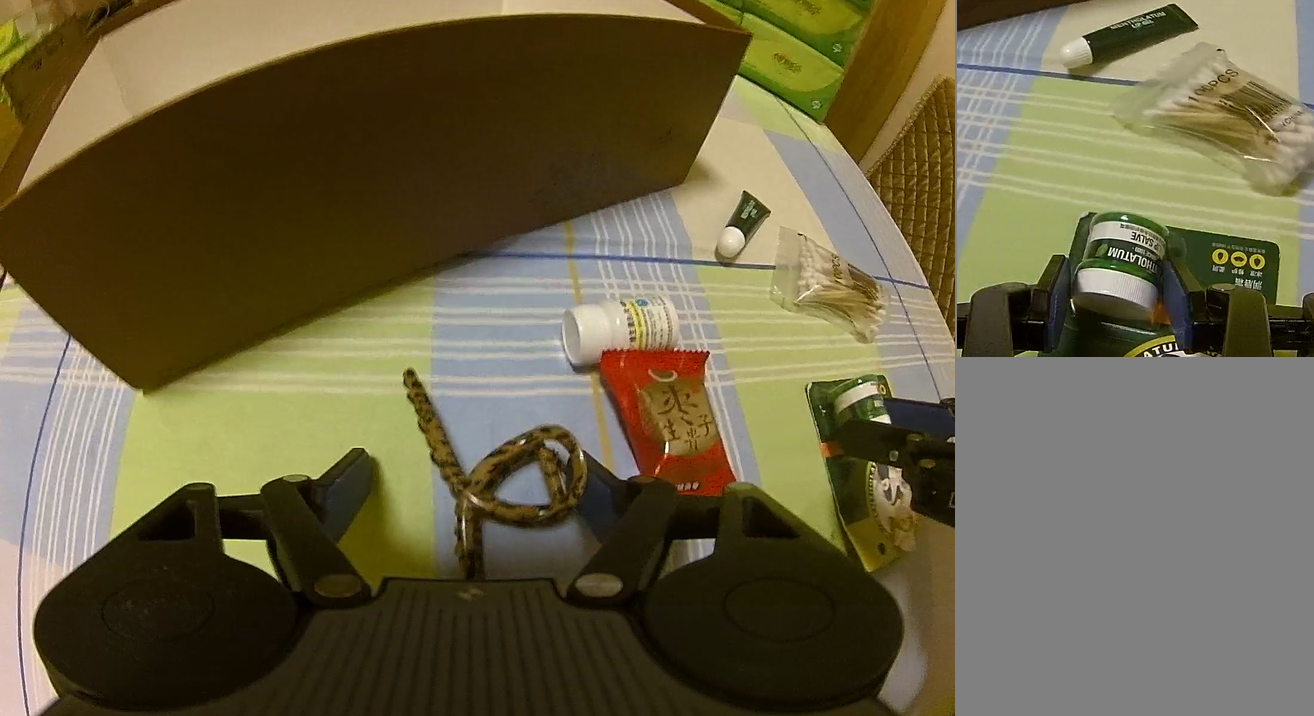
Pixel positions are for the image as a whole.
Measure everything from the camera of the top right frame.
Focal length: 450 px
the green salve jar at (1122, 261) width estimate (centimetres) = 2.5
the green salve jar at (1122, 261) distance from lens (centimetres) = 12.9
